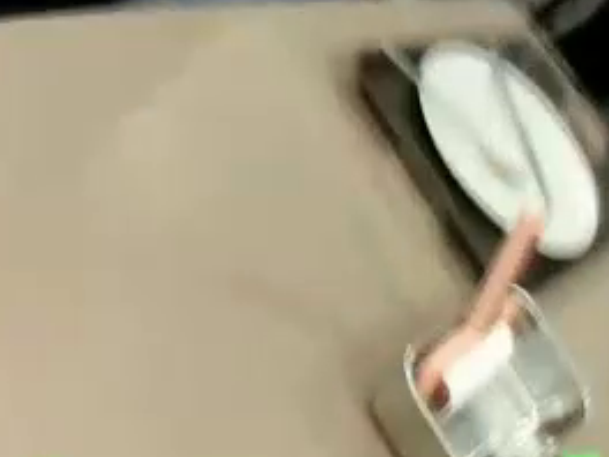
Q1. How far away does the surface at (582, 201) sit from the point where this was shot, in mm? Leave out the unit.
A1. 890

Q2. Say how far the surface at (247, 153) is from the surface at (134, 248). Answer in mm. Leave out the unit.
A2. 148

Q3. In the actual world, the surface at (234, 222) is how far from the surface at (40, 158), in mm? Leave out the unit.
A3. 149

